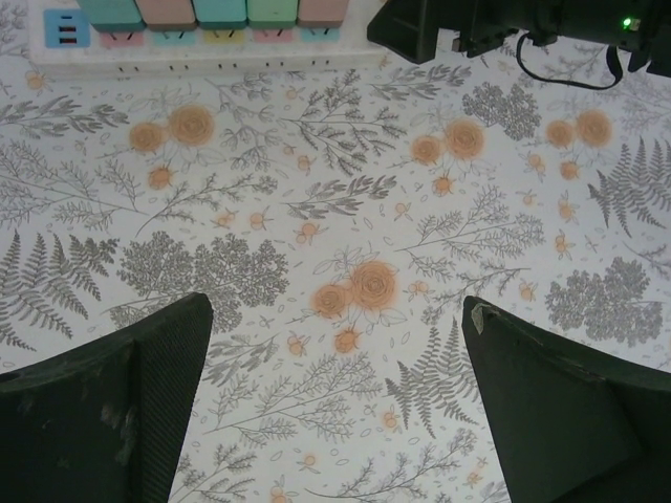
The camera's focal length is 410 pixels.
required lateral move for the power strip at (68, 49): Left.
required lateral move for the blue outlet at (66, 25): Left.
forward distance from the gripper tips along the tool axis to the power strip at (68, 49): 11 inches.
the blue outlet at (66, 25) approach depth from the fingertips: 11 inches.
